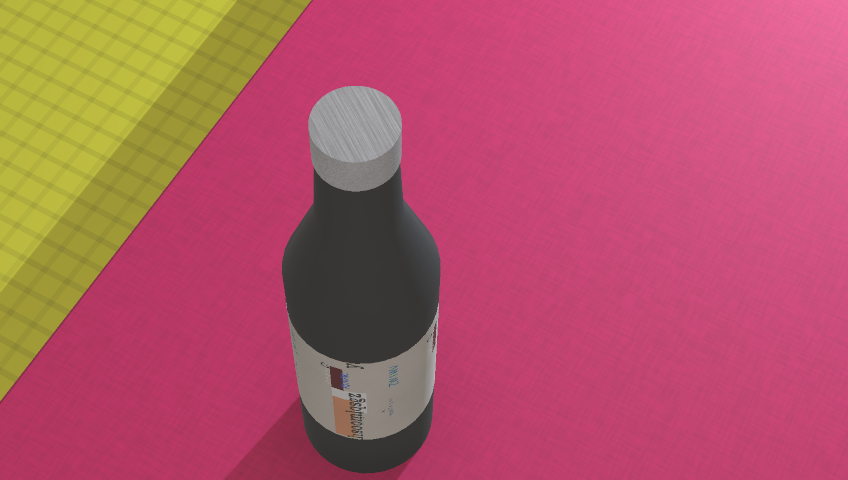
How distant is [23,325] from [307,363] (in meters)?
1.01

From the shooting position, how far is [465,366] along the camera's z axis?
0.66 m

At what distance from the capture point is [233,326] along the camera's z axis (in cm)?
67.0

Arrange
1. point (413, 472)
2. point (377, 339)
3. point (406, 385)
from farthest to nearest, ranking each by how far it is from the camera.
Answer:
point (413, 472)
point (406, 385)
point (377, 339)

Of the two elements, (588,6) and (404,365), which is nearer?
(404,365)

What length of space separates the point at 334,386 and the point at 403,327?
5.4cm

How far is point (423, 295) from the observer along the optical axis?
518mm

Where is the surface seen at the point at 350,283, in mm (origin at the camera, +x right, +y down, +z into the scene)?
(-26, 15, 498)

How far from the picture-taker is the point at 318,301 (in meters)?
0.51

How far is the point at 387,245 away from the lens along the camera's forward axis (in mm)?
491

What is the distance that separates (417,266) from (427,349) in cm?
5.9

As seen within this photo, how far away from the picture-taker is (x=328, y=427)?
59.9cm

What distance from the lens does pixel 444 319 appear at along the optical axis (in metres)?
0.67

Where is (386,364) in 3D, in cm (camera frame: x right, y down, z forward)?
(-1.4, 4.8, 53.9)

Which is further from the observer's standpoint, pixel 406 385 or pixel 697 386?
pixel 697 386

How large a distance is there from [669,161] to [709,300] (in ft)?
0.27

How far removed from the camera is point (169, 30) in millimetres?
1699

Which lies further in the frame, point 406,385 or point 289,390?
point 289,390

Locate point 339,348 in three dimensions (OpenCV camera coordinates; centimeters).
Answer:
(-3.2, 4.1, 52.5)

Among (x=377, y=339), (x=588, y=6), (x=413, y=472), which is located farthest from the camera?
(x=588, y=6)

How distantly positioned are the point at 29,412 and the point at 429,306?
226mm

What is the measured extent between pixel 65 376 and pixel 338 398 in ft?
0.53

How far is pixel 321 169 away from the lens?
0.45 metres
